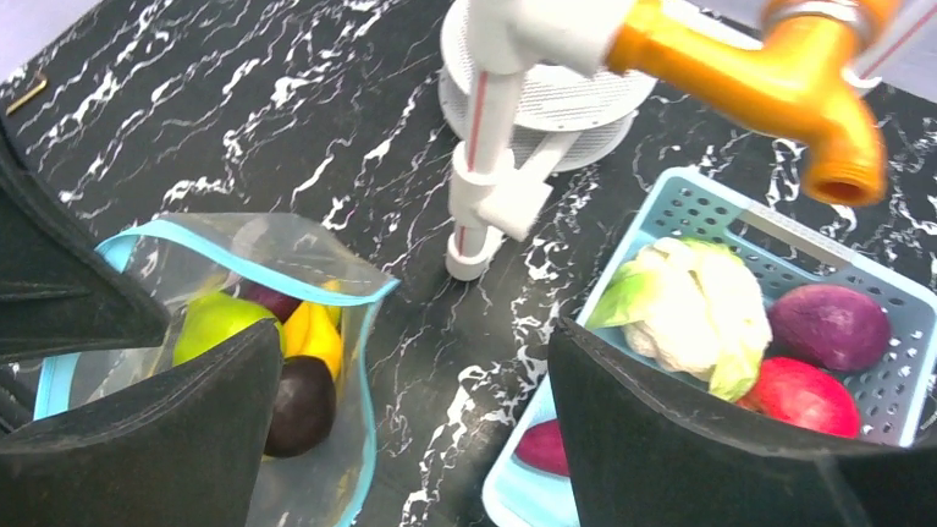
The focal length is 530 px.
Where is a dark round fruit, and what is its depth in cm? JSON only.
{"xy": [306, 396], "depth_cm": 31.9}
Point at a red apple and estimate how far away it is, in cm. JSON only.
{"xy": [798, 396], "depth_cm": 35.0}
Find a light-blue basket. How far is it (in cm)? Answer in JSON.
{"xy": [694, 208], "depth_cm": 42.4}
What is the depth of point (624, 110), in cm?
45.3
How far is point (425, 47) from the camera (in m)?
0.568
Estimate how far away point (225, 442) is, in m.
0.106
